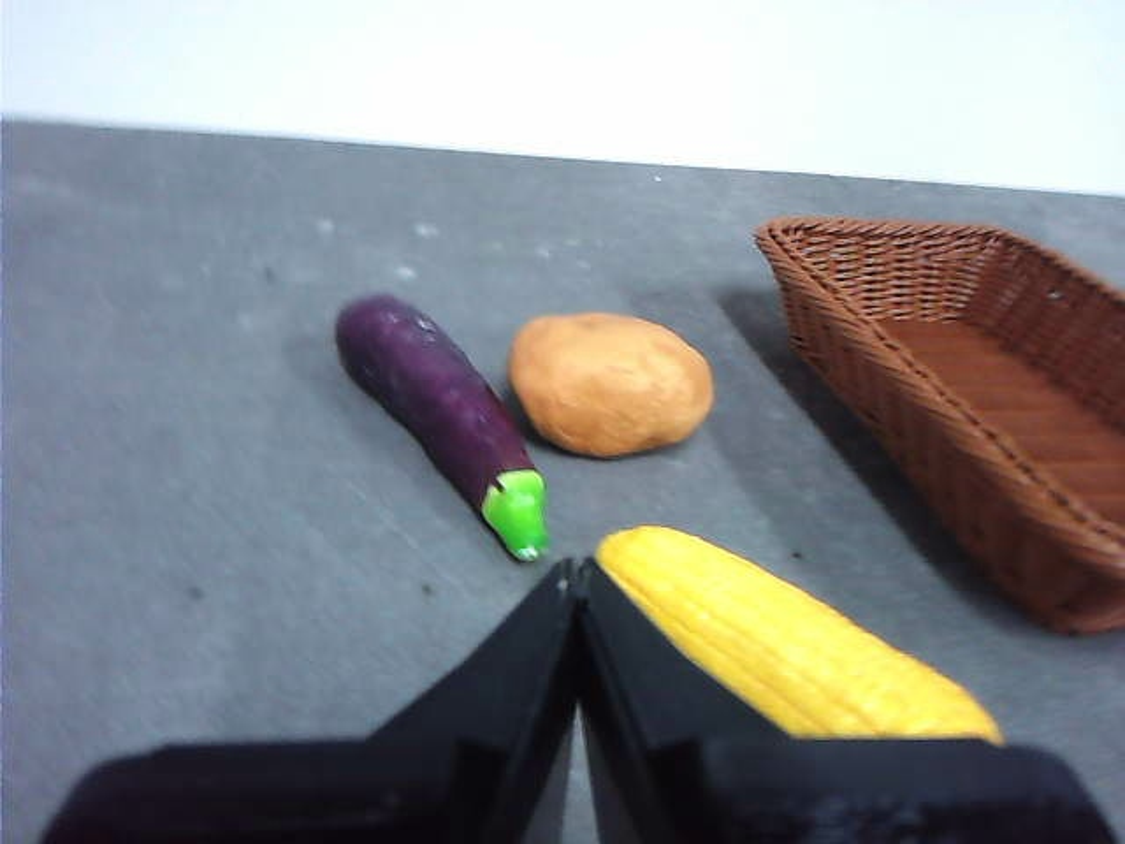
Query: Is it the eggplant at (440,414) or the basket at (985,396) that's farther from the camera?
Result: The basket
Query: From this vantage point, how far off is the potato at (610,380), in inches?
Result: 12.8 inches
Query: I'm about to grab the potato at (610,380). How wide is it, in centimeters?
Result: 6.3 centimeters
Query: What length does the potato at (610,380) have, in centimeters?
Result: 8.9 centimeters
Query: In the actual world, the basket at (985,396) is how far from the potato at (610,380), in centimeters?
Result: 24.4 centimeters
